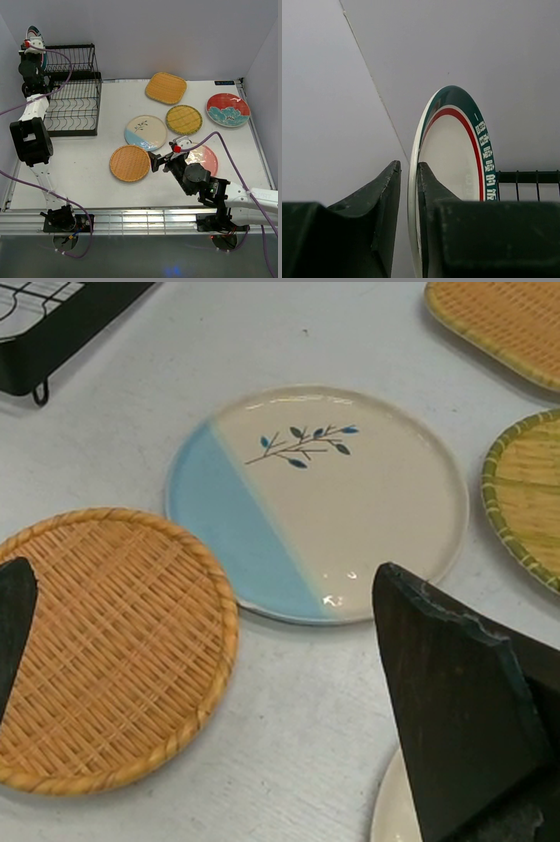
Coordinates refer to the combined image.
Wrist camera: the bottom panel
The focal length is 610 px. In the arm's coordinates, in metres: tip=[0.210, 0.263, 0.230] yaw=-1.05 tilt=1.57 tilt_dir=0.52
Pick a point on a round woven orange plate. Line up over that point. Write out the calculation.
Round woven orange plate: pixel (119, 640)
Spot straight below the gripper: (242, 800)
Error right in the image ≈ -0.073 m
Error up in the image ≈ 0.086 m
Image right, in the arm's axes = (cos(yaw), sin(yaw)) = (cos(-1.05), sin(-1.05)) = (0.498, -0.867)
Image up, in the arm's axes = (-sin(yaw), cos(yaw)) = (0.867, 0.498)
Move = error right · image right + error up · image up = -0.073 · (0.498, -0.867) + 0.086 · (0.867, 0.498) = (0.038, 0.106) m
Goal = tip + move = (0.210, 0.263) + (0.038, 0.106) = (0.248, 0.369) m
Length of the move = √(0.038² + 0.106²) = 0.113 m
Lined up already (within 0.02 m)? 0.113 ≥ 0.02, so no
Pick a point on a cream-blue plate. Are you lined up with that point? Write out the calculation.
Cream-blue plate: pixel (327, 501)
Spot straight below the gripper: (242, 800)
Error right in the image ≈ 0.061 m
Error up in the image ≈ 0.189 m
Image right, in the arm's axes = (cos(yaw), sin(yaw)) = (cos(-1.05), sin(-1.05)) = (0.498, -0.867)
Image up, in the arm's axes = (-sin(yaw), cos(yaw)) = (0.867, 0.498)
Move = error right · image right + error up · image up = 0.061 · (0.498, -0.867) + 0.189 · (0.867, 0.498) = (0.194, 0.041) m
Goal = tip + move = (0.210, 0.263) + (0.194, 0.041) = (0.404, 0.304) m
Length of the move = √(0.194² + 0.041²) = 0.198 m
Lined up (within 0.02 m)? 0.198 ≥ 0.02, so no
